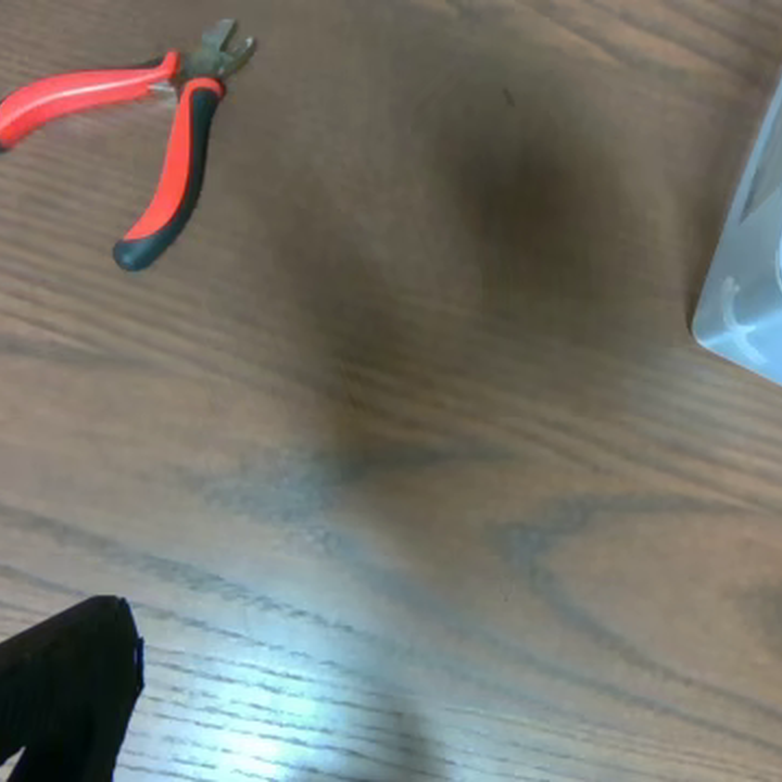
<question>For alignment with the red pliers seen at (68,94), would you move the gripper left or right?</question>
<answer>Left</answer>
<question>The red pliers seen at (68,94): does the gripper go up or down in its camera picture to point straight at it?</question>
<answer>Up</answer>
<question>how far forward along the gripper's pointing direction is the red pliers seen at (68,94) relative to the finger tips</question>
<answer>0.221m</answer>
